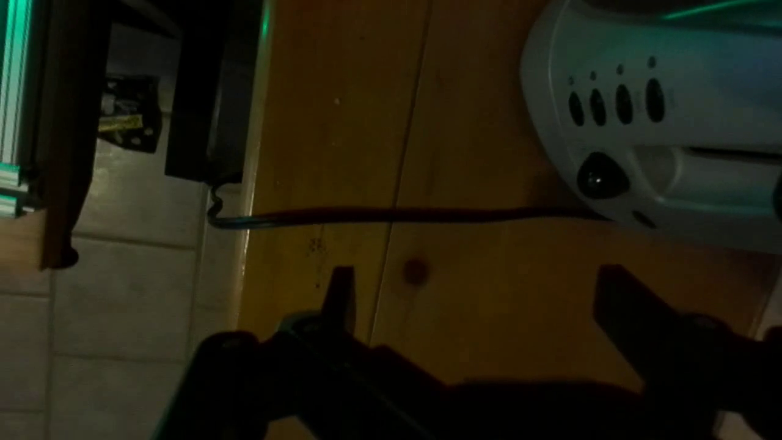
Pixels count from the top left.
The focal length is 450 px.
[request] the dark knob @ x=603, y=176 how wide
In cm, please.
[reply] Roughly 2.3 centimeters
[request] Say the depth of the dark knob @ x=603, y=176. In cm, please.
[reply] Roughly 21.5 centimeters
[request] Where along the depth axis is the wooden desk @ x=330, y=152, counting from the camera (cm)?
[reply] Roughly 25.0 centimeters
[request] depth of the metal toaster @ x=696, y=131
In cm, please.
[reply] Roughly 16.4 centimeters
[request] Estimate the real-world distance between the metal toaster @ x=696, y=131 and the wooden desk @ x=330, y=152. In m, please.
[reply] Roughly 0.170 meters
